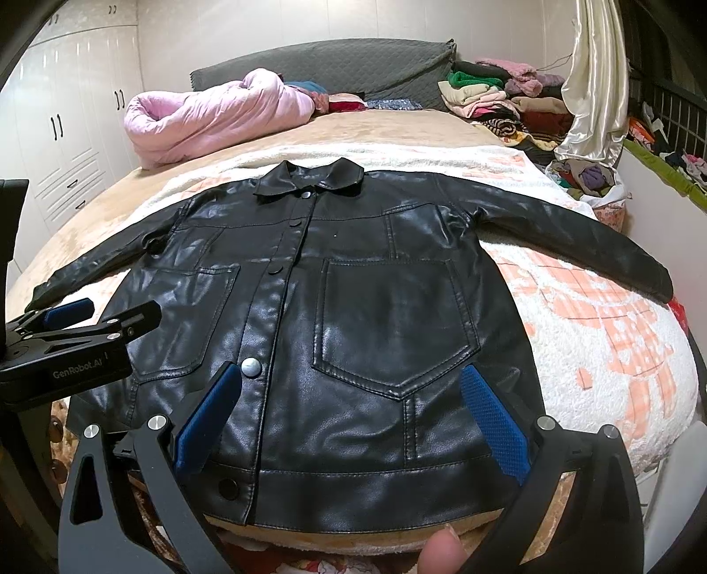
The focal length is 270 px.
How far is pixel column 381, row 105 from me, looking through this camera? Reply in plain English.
Pixel column 381, row 105 has a depth from the camera of 156.2 centimetres.

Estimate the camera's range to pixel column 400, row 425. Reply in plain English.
From the viewpoint of this photo, pixel column 400, row 425 is 15.9 centimetres away.

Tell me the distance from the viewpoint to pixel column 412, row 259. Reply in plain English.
Along the camera's viewing axis, pixel column 412, row 259 is 28.2 centimetres out.

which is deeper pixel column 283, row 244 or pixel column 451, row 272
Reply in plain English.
Between pixel column 283, row 244 and pixel column 451, row 272, the one lying at greater depth is pixel column 283, row 244.

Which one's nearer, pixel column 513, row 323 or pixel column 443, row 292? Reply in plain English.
Looking at pixel column 513, row 323 and pixel column 443, row 292, the camera sits closer to pixel column 513, row 323.

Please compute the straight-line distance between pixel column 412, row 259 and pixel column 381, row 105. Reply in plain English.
Pixel column 381, row 105 lies at a distance from pixel column 412, row 259 of about 179.8 centimetres.

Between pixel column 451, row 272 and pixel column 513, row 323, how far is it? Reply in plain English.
The direct distance between pixel column 513, row 323 and pixel column 451, row 272 works out to 8.5 centimetres.

